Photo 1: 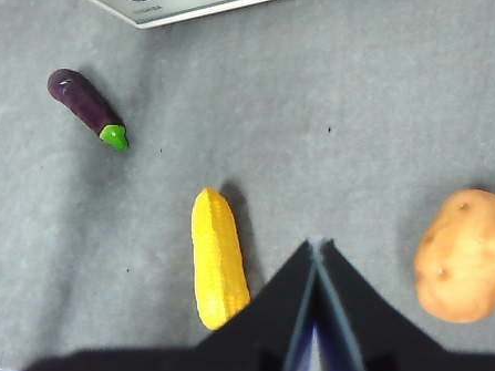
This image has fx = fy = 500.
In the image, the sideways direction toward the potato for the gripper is right.
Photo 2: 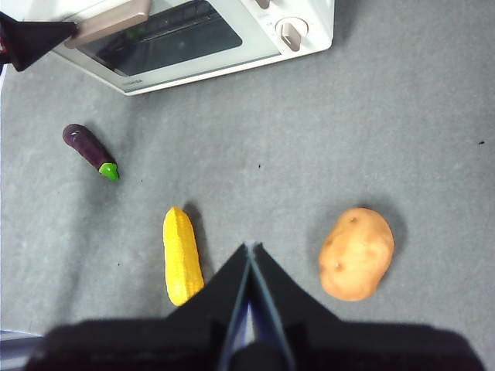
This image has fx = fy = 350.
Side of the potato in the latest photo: right.
